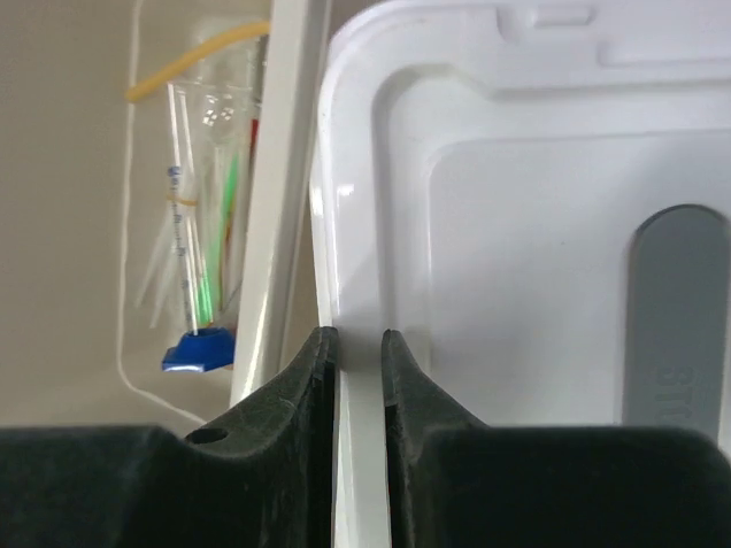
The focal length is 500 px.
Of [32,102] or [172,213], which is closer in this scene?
[32,102]

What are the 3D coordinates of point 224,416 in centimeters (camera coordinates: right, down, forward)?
(-2.3, 2.4, 8.4)

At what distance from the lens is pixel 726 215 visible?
0.139 m

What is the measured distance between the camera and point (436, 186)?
152 mm

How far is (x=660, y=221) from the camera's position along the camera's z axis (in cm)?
14.3

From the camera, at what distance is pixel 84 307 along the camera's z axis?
318 mm

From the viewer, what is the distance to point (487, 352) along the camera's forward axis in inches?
6.33

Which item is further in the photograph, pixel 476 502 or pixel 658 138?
pixel 658 138

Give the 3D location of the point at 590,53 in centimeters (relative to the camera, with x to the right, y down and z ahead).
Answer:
(5.9, -5.8, 12.8)

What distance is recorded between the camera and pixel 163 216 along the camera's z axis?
1.099ft

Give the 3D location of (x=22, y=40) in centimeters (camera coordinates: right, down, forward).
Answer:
(-17.0, -11.6, 25.0)

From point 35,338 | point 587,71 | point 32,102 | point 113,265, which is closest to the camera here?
point 587,71

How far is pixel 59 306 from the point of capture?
0.993 feet

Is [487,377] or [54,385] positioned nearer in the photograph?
[487,377]

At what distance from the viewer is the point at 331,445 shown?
108 millimetres

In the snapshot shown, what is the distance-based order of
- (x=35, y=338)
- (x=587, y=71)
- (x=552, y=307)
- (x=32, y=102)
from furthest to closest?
(x=35, y=338) > (x=32, y=102) > (x=552, y=307) > (x=587, y=71)

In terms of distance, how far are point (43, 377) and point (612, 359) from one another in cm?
31.3

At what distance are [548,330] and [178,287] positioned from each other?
0.269 meters

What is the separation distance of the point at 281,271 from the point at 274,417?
0.071 meters

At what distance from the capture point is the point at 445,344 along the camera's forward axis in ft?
0.534

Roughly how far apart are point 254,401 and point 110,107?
0.895 ft

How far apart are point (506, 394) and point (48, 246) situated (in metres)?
0.266

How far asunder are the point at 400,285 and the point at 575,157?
2.54 inches
